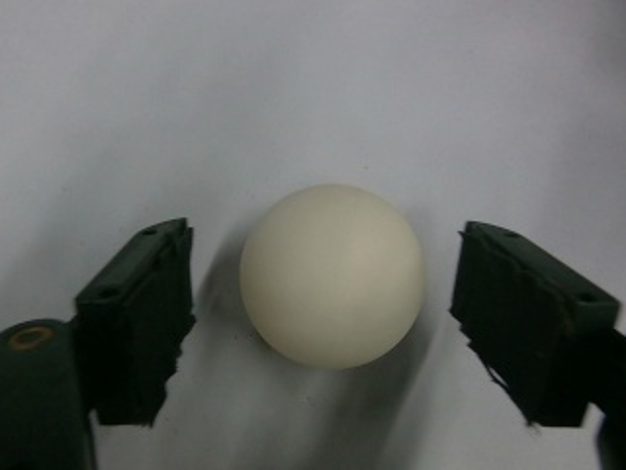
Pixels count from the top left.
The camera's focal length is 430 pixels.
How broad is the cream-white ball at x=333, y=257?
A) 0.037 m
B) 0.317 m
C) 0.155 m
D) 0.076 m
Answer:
A
